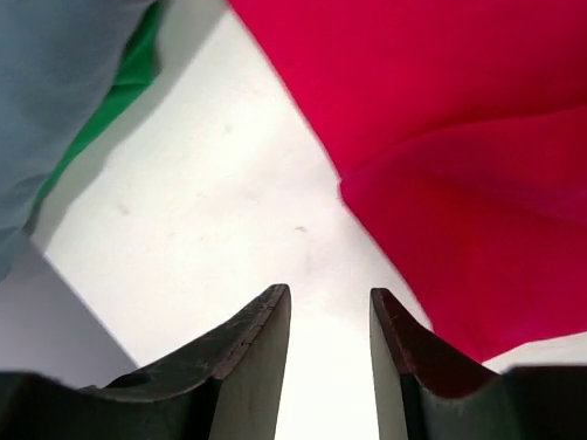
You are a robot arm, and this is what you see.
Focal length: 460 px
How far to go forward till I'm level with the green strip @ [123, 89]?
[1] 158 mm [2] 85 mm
[2] 85 mm
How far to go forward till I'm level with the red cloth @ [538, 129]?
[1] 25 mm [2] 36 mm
[2] 36 mm
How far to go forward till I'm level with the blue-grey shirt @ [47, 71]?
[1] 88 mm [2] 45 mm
[2] 45 mm
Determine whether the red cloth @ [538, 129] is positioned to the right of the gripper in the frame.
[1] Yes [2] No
[1] Yes
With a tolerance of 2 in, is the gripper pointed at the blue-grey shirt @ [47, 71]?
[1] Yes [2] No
[2] No
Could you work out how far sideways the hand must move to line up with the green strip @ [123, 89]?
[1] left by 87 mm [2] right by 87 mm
[1] left by 87 mm
